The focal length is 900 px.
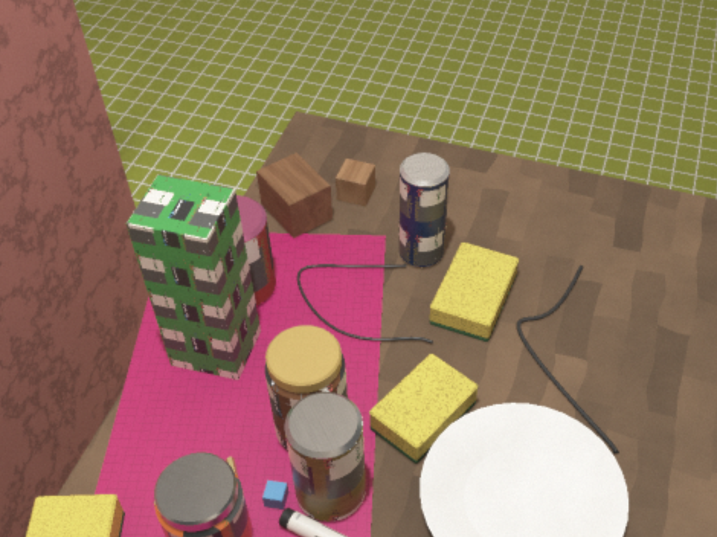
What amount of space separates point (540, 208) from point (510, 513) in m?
0.42

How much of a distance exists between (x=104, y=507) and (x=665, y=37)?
2.43 m

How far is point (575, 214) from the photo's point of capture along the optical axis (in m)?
1.09

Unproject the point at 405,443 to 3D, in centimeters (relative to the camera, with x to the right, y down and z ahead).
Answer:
(4.4, 16.7, 85.1)

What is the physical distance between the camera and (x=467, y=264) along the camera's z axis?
99.7cm

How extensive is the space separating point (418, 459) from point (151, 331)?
32.9 cm

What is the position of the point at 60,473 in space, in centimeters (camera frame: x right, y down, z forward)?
(-48.8, 33.7, 149.3)

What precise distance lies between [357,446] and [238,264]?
0.22 meters

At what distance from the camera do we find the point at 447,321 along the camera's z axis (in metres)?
0.96

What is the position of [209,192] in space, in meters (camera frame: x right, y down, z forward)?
(-0.134, -0.068, 0.820)

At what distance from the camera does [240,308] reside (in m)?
0.90

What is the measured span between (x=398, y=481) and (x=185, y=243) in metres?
0.30

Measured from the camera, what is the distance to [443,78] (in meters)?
2.60

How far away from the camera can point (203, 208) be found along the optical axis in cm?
80.7

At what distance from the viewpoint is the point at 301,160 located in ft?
3.54

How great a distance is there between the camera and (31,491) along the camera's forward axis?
55.97 inches

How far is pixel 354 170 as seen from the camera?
43.21 inches
